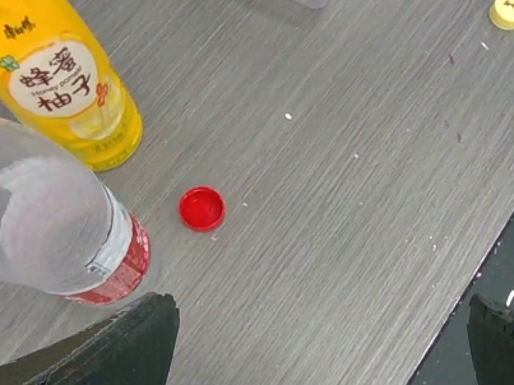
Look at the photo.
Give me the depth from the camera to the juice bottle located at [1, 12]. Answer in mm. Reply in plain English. 218 millimetres.
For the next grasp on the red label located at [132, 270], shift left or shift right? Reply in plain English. Looks like left.
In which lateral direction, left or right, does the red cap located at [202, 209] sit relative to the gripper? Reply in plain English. For the red cap located at [202, 209], it's left.
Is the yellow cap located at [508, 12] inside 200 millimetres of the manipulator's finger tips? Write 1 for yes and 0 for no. 0
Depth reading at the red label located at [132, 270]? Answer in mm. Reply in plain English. 285 millimetres.
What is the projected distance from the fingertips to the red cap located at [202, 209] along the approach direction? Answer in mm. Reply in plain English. About 173 millimetres.
